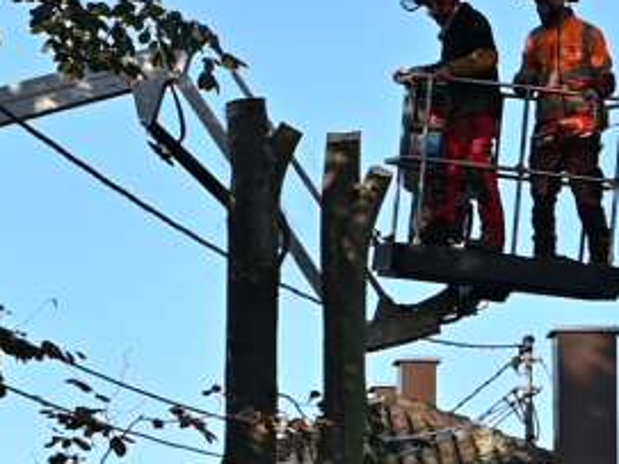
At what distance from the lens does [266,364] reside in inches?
436

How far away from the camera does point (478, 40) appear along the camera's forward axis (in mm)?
13543

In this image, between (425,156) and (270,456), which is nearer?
(270,456)

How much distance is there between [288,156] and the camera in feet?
36.5

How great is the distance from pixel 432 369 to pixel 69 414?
2044 cm

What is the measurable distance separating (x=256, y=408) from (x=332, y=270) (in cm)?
59

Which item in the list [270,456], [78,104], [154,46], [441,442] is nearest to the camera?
[270,456]

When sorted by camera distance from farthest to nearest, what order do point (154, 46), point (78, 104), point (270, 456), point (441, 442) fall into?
point (441, 442) → point (78, 104) → point (154, 46) → point (270, 456)

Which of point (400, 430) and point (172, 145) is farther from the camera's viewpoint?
point (400, 430)

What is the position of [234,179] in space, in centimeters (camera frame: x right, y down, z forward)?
(-28, -20, 1113)

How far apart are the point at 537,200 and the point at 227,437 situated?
10.5 ft

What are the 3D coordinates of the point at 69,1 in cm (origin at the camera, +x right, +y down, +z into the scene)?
(-106, -102, 1311)

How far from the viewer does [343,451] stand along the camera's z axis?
11.2 metres

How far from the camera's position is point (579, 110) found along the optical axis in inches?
541

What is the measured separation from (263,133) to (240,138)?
0.09m

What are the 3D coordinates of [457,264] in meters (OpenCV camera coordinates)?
(0.66, 0.14, 13.18)

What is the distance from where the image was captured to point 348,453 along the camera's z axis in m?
11.2

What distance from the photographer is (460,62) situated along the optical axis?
1348 cm

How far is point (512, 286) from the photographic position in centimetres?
1330

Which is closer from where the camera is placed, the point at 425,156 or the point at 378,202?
the point at 378,202

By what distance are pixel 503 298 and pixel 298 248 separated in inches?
42.7

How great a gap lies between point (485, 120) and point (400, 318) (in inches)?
65.6

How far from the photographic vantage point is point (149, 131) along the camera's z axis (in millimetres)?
12875
